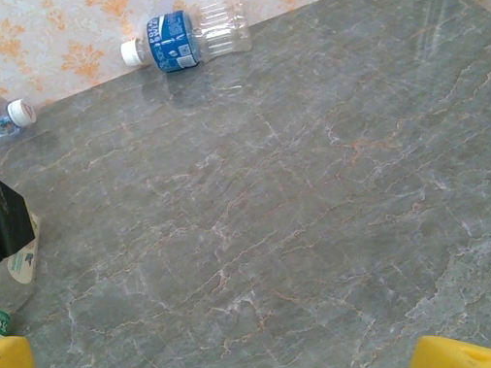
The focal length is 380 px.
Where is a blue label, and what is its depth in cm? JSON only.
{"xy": [170, 40], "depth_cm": 44.4}
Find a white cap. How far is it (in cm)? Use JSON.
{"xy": [23, 117], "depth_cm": 46.7}
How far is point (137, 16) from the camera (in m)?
0.47
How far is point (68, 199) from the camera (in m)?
0.41
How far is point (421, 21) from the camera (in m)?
0.43
